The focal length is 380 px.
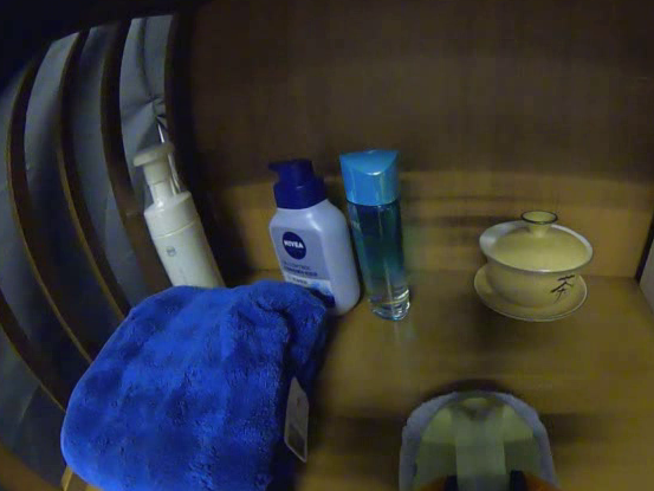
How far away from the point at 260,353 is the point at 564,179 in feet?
0.90

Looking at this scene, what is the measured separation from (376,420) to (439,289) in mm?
149

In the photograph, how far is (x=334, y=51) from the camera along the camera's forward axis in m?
0.29

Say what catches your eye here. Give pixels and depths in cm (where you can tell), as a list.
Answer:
- saucer (532, 312): 24.2 cm
- white lotion bottle (311, 244): 28.3 cm
- white pump bottle (175, 225): 32.8 cm
- clear glass (477, 457)
- folded blue towel (199, 404): 17.1 cm
- tall blue-capped bottle (377, 231): 26.0 cm

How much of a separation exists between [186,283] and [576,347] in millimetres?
334

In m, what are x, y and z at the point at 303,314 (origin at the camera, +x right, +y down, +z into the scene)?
(-0.016, 0.049, 0.247)

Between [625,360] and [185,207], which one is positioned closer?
[625,360]

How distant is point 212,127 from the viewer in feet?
1.22

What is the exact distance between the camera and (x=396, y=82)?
0.29m

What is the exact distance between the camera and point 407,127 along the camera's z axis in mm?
304

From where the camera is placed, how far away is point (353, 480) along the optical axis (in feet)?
0.53

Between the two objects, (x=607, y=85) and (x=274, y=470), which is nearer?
(x=274, y=470)

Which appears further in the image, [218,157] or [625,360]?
[218,157]

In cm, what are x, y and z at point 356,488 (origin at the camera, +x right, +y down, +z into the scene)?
(0.3, 13.7, 15.8)

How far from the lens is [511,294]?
25.1 cm

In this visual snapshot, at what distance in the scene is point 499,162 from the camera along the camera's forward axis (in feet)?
0.94

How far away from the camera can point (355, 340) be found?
0.27 m

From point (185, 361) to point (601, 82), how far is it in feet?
1.19
